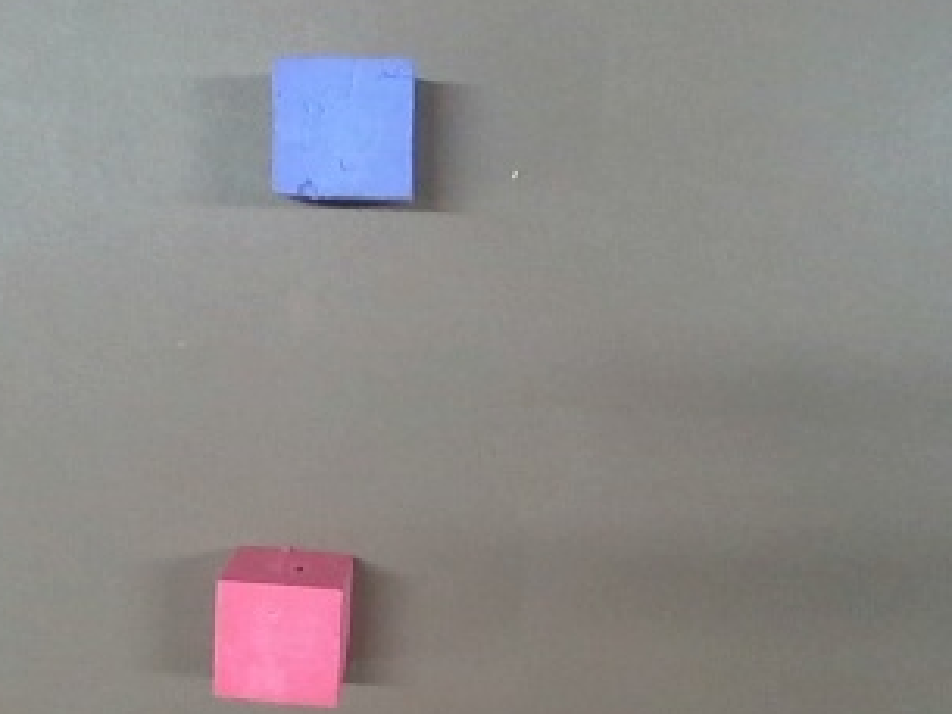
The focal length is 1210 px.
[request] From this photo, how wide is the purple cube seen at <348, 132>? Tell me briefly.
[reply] The purple cube seen at <348, 132> measures 6.5 centimeters across.
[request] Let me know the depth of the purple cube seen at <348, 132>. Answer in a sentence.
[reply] From where the picture was taken, the purple cube seen at <348, 132> is about 52.6 centimeters away.
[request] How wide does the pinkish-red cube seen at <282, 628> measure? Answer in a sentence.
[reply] Measured across, the pinkish-red cube seen at <282, 628> comes to 6.5 centimeters.
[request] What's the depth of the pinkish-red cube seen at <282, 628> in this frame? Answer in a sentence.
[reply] Relative to the camera, the pinkish-red cube seen at <282, 628> sits at a depth of 57.3 centimeters.
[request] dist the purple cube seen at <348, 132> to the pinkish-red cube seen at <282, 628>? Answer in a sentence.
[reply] A straight line from the purple cube seen at <348, 132> to the pinkish-red cube seen at <282, 628> would be 22.9 centimeters long.
